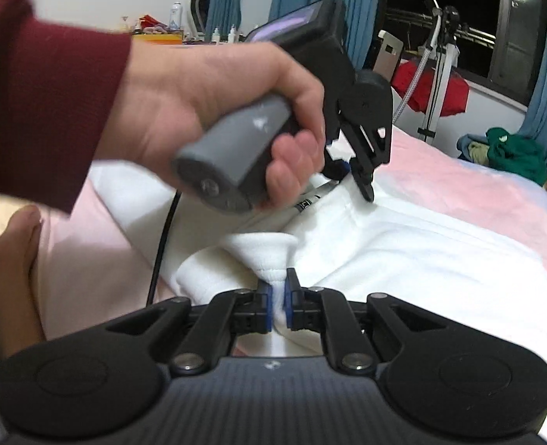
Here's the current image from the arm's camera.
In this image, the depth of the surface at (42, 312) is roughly 7.0 inches.
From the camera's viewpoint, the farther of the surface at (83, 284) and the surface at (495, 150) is the surface at (495, 150).
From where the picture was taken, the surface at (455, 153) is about 57.6 inches away.
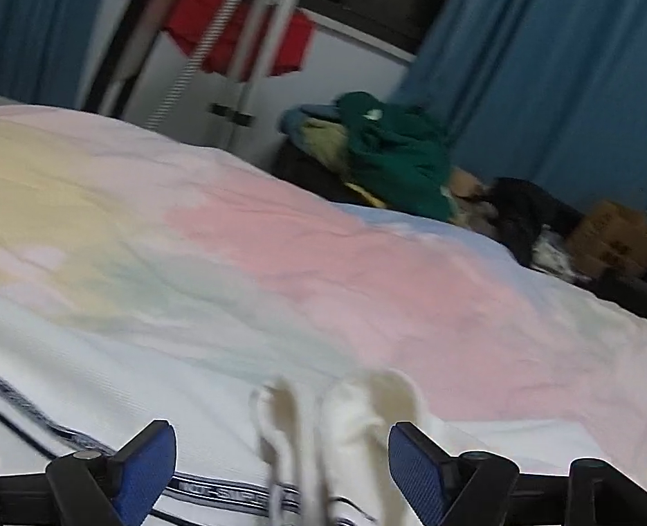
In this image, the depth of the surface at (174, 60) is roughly 59.2 inches.
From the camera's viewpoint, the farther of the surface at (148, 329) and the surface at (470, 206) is the surface at (470, 206).
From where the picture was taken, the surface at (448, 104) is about 68.9 inches away.
